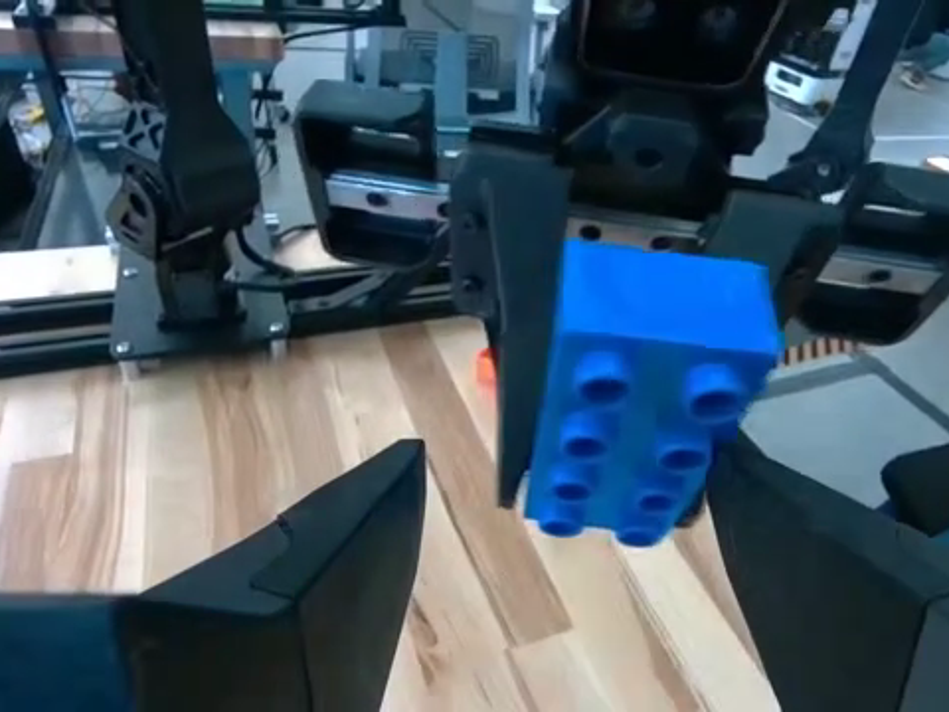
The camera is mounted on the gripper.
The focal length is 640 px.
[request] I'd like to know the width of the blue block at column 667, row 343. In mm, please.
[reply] 30 millimetres
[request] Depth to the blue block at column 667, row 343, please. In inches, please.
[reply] 3.7 inches
